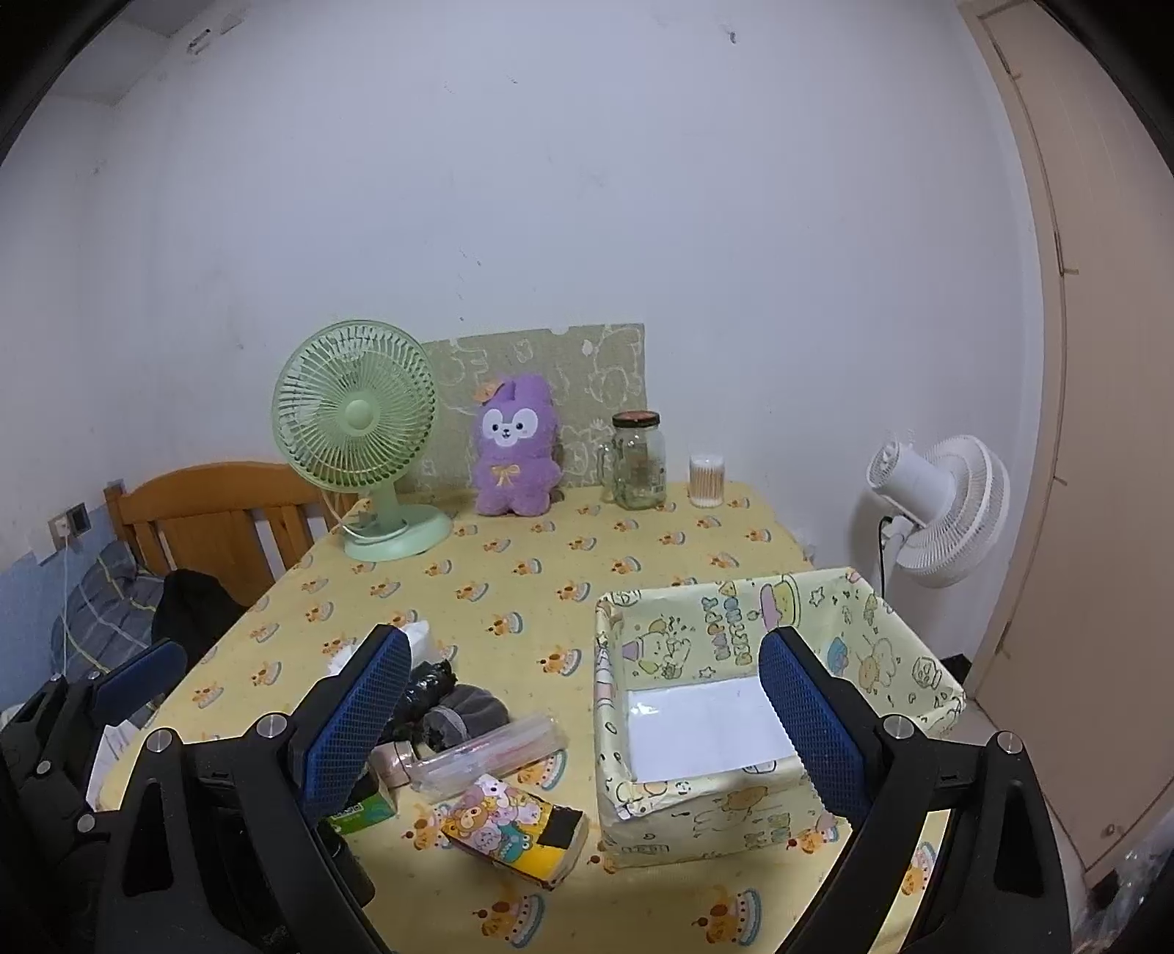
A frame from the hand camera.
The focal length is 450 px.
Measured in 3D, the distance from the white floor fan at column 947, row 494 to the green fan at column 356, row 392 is 89.7 centimeters.
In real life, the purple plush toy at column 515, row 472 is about 21.9 centimeters long.
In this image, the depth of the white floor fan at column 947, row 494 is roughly 58.7 centimeters.
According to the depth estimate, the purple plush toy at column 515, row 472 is 66.9 centimeters from the camera.
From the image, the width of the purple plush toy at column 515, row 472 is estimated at 11.9 centimeters.
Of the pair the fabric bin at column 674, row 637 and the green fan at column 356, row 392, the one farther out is the green fan.
